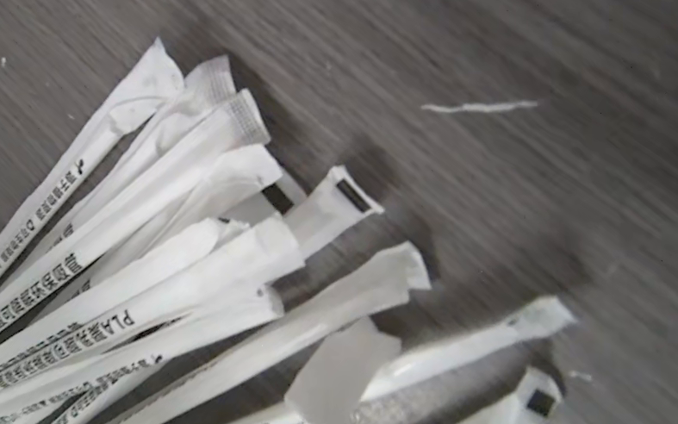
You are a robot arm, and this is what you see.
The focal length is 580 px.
- the point at (275, 299) distance from viewpoint: 6.4 inches
- line length the point at (263, 350) to the point at (143, 16): 3.9 inches
- the point at (263, 350) range from camera: 6.6 inches
